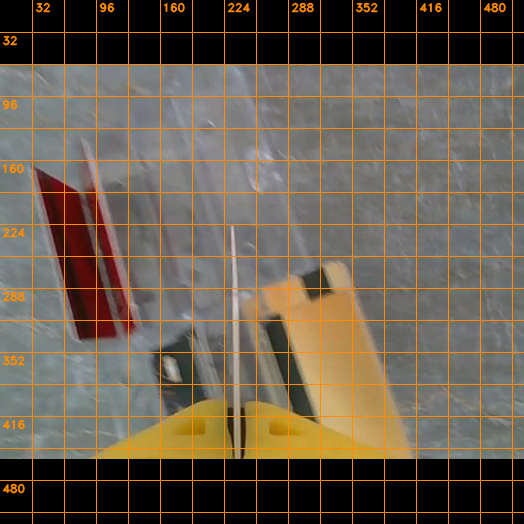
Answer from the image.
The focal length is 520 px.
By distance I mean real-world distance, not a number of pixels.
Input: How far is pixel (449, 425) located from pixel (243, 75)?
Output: 23.9 centimeters
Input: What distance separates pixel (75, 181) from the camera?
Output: 29.2 centimeters
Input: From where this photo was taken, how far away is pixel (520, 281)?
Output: 31.5 centimeters
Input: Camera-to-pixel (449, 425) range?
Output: 29.4 centimeters
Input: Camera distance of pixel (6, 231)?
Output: 28.2 centimeters
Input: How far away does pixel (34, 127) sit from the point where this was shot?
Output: 29.5 centimeters
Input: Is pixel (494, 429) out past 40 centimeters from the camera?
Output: no
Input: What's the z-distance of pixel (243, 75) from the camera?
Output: 31.5 centimeters
